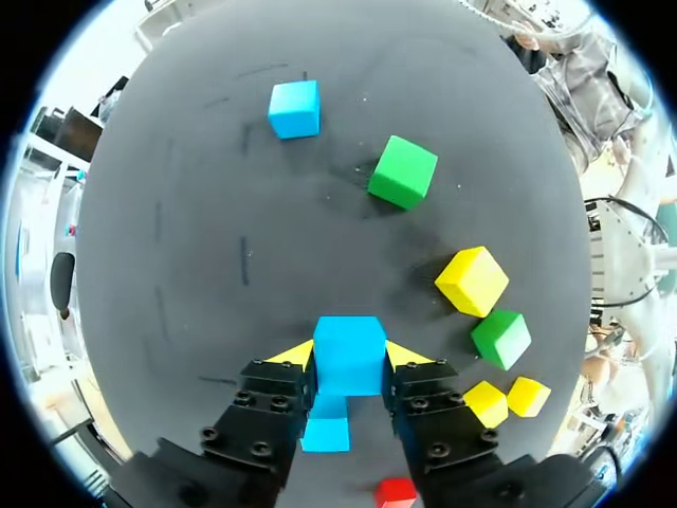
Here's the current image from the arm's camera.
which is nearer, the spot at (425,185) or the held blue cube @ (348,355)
held blue cube @ (348,355)
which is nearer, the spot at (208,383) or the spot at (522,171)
spot at (208,383)
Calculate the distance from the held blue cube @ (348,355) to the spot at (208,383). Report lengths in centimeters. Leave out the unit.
12.5
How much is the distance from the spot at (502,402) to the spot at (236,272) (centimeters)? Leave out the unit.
21.0
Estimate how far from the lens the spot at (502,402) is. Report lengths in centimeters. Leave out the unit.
10.7
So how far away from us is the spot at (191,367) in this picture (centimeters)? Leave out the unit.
12.5
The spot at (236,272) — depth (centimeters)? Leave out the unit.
13.2
